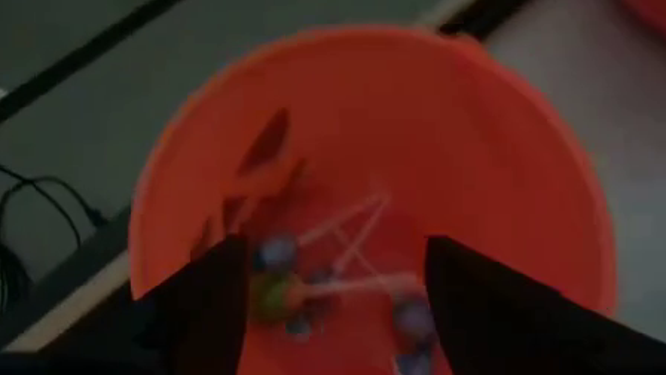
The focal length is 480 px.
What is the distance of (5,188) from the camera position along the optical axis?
120.0 cm

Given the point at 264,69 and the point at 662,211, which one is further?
the point at 662,211

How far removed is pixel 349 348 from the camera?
234 millimetres

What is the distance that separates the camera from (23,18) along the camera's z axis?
1426 mm

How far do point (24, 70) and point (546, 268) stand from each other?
1580 mm

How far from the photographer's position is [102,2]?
1450 millimetres

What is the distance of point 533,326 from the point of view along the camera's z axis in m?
0.069

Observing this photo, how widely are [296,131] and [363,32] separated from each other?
0.056 m

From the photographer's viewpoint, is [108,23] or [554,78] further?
[108,23]

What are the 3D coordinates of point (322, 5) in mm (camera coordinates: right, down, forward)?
(-35, -549, 1437)

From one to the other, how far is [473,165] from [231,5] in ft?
4.613

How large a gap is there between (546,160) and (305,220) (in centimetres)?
12.6

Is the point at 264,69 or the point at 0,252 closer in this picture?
the point at 264,69

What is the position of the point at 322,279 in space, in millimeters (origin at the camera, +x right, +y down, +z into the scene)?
(-6, 46, 244)

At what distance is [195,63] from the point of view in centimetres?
135.7

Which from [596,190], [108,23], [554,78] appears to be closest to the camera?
[596,190]

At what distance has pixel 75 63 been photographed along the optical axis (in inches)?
53.47

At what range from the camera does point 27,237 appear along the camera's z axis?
1150 mm

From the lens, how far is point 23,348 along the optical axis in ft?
0.748

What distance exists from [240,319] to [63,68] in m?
1.526

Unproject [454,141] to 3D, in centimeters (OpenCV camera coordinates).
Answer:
(4.9, -1.9, 20.0)

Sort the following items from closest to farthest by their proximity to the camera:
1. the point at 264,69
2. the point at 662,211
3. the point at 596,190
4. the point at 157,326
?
the point at 157,326
the point at 596,190
the point at 264,69
the point at 662,211
